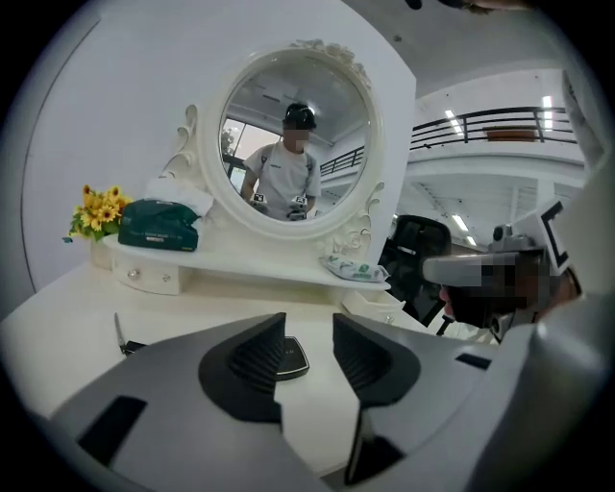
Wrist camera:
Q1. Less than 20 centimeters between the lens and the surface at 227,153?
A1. no

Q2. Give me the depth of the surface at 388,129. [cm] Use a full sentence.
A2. Seen from the camera, the surface at 388,129 lies at a depth of 43.9 centimeters.

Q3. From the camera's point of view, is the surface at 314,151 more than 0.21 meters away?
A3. yes

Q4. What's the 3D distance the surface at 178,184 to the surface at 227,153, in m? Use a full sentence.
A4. The surface at 178,184 and the surface at 227,153 sit about 0.148 meters from each other.

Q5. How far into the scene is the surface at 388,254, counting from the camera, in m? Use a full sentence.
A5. From the lens, the surface at 388,254 is about 0.707 meters away.

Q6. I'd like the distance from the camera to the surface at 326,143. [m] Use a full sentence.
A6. Looking through the camera, the surface at 326,143 is about 0.395 meters away.

